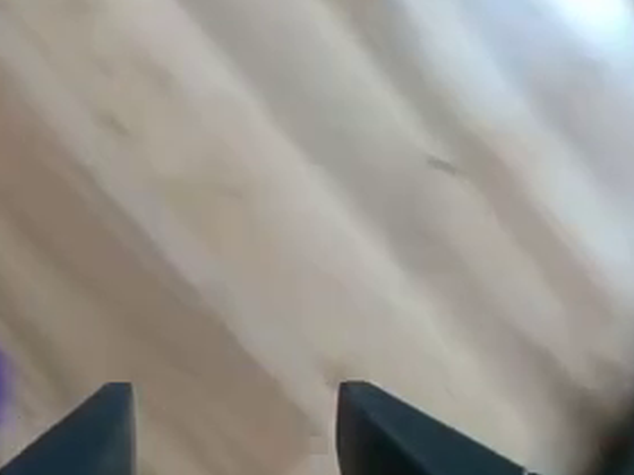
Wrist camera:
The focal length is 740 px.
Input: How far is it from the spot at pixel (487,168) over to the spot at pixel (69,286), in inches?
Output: ~6.0 in
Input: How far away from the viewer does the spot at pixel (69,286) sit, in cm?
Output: ~20.3 cm
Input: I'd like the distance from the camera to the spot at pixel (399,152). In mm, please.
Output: ~260 mm
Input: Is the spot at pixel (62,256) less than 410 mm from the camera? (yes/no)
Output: yes
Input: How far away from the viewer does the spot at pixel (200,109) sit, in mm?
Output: ~229 mm
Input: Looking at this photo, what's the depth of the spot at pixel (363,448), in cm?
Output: ~9.4 cm
